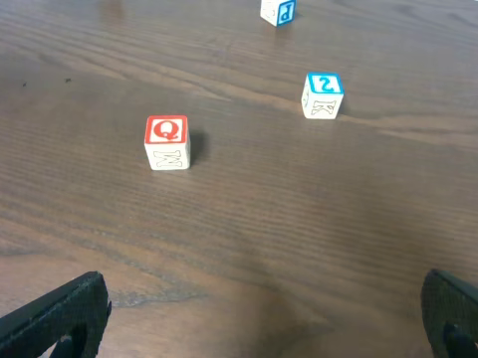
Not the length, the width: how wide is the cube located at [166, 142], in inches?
1.3 inches.
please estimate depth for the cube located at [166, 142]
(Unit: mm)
234 millimeters.
